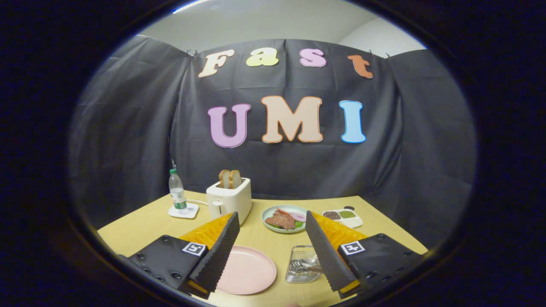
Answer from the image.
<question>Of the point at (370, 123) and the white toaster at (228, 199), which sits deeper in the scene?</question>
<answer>The point at (370, 123) sits farther back.</answer>
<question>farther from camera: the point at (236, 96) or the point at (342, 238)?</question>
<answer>The farther one is the point at (236, 96).</answer>
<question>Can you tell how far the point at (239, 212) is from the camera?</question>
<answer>Depth: 45.7 centimeters.</answer>
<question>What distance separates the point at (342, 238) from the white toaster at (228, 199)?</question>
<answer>Roughly 41.6 centimeters in a straight line.</answer>
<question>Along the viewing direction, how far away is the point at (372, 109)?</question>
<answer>It's 70.3 centimeters away.</answer>
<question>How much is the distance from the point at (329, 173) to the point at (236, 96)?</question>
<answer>About 79.4 centimeters.</answer>
